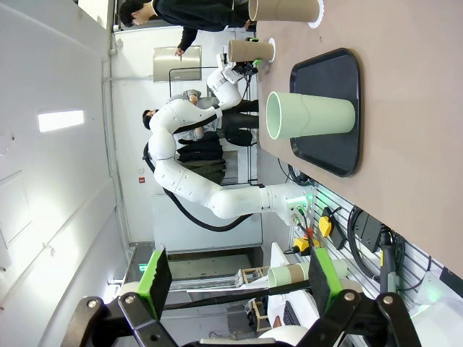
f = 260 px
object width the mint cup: 2.9 inches
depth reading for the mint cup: 17.1 inches
